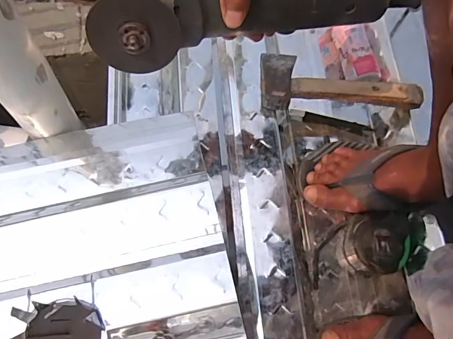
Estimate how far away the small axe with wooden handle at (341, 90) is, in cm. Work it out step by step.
Edge pixels: (260, 90), (422, 90)
Actual size ≈ 23.8 cm
Size in pixels = 422 − 260 = 162 px
Focal length ≈ 370 px
Depth = focal length × actual size ÷ size in pixels = 370 × 23.8 ÷ 162 = 54.4 cm
